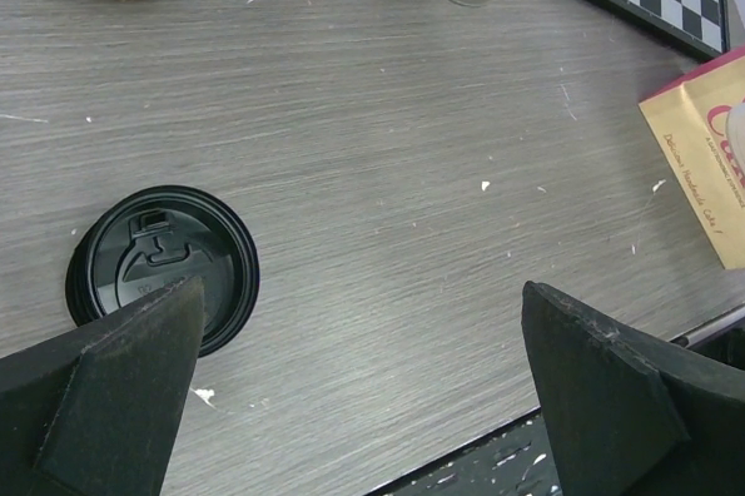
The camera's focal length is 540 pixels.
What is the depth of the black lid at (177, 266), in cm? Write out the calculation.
Physical span ≈ 9.4 cm
Opposite edges: (80, 242), (257, 287)
Span in the image = √((257 − 80)² + (287 − 242)²) = 183 px
Depth = focal length × physical span ÷ span in the image = 540 × 9.4 ÷ 183 = 27.7 cm
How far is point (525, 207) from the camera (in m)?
0.486
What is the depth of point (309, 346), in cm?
37.4
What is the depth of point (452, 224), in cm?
44.7
